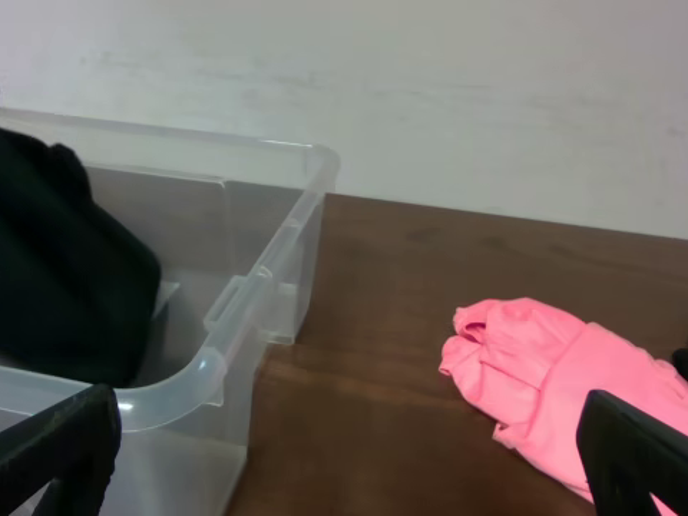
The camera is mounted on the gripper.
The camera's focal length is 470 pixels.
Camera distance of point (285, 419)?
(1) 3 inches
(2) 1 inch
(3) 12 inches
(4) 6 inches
3
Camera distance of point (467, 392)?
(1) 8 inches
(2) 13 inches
2
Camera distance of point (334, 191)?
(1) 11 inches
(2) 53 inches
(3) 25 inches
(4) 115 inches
3
